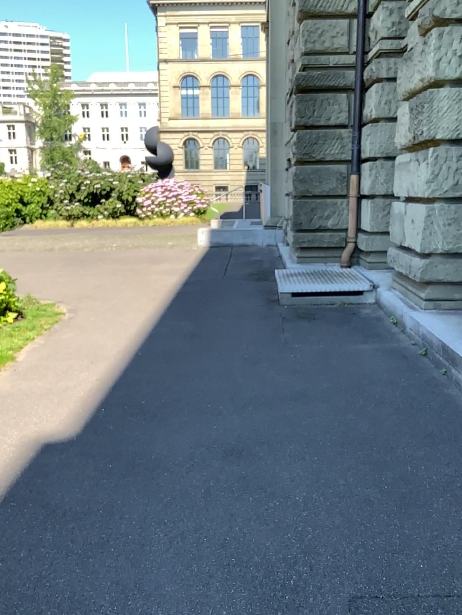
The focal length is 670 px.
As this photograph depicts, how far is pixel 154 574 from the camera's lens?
2.55m

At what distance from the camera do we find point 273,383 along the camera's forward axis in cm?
473

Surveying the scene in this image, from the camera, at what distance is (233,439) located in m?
3.82

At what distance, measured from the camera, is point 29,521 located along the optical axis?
296cm

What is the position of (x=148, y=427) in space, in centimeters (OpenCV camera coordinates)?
(-50, 72, 404)

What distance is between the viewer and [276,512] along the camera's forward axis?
3001mm

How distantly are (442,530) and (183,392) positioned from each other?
2.22m

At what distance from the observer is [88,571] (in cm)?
258

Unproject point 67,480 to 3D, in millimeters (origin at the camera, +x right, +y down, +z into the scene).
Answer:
(-820, 868, 3362)

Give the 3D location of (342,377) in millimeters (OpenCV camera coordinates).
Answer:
(804, 504, 4805)

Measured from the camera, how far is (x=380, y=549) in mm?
2677

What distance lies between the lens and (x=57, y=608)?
236 cm

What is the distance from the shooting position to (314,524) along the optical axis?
2883 mm
